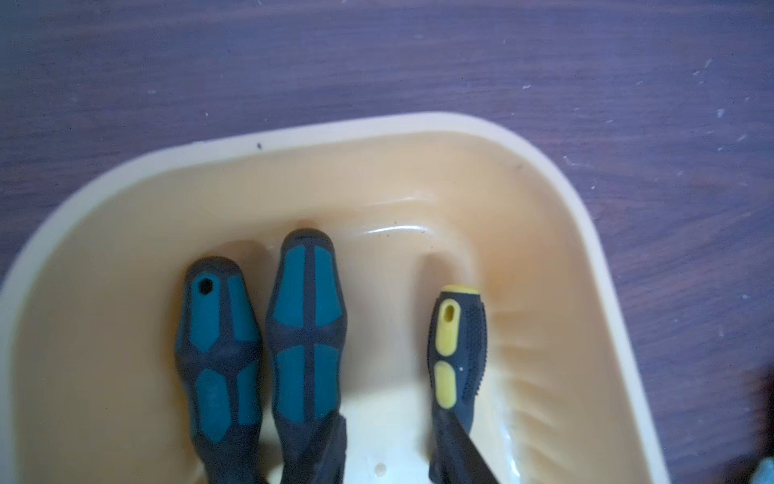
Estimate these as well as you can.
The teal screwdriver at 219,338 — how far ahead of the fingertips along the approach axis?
1.5 cm.
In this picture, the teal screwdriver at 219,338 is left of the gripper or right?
I'd say left.
